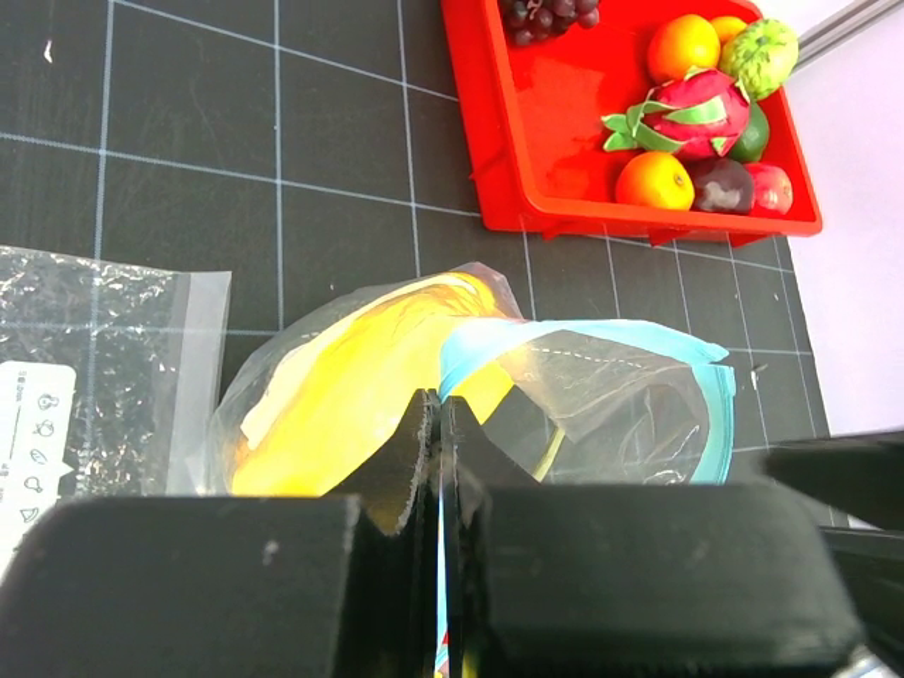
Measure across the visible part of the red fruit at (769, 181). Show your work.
True span ≈ 5.4 cm
Edge pixels: (766, 165), (775, 213)
Span in pixels = √((775 − 766)² + (213 − 165)²) = 49 px
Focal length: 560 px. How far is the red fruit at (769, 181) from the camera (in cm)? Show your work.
Depth = focal length × true span / span in pixels = 560 × 5.4 / 49 = 61.7 cm
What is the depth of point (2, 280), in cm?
28.9
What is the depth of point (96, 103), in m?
0.333
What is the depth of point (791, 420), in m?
0.646
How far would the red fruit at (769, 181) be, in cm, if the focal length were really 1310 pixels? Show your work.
Depth = focal length × true span / span in pixels = 1310 × 5.4 / 49 = 144.4 cm
